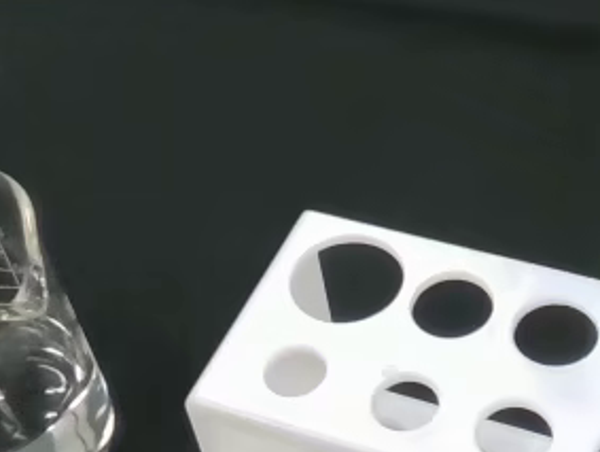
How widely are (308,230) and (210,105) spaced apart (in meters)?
0.192

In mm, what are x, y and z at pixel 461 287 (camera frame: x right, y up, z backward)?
(44, -17, -357)

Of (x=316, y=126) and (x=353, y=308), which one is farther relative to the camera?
(x=316, y=126)

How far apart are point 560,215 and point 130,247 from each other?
16.2 cm

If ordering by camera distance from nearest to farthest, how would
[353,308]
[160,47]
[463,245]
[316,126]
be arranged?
[353,308] → [463,245] → [316,126] → [160,47]

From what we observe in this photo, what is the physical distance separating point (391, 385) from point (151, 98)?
0.862ft

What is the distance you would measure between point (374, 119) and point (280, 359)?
8.16 inches

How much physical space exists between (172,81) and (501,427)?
0.918 feet

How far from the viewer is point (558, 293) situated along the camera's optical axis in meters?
0.339

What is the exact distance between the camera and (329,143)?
20.60 inches

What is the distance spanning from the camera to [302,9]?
589 millimetres

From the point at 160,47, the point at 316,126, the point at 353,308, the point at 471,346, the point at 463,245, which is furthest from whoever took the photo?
the point at 160,47

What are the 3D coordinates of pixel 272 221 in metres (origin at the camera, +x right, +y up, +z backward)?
(-0.010, 0.002, -0.497)

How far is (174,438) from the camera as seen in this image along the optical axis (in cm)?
43.5

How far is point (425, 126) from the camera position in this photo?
20.54 inches

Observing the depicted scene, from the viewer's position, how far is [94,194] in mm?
523

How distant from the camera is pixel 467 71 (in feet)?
1.778

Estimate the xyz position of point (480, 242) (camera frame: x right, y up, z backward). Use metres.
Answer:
(0.066, -0.006, -0.474)

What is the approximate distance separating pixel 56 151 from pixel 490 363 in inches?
10.71

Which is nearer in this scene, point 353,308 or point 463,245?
point 353,308

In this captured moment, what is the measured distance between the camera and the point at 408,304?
1.124 feet

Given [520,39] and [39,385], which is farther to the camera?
[520,39]

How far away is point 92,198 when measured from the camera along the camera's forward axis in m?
0.521
